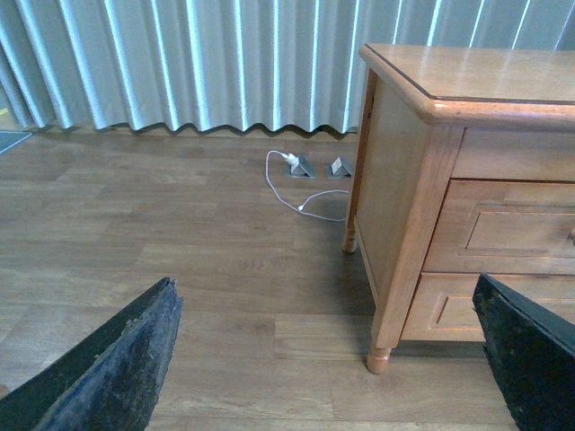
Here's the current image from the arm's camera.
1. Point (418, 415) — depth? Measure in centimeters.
Maybe 60.8 centimeters.
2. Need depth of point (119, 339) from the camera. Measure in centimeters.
Roughly 7.3 centimeters from the viewpoint.
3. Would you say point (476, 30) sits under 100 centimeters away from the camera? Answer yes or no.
no
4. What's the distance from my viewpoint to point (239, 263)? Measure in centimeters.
Somewhere near 93.5 centimeters.
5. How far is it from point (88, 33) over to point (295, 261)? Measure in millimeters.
That's roughly 1253 millimeters.
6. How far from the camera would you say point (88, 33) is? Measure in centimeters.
Maybe 140.0 centimeters.
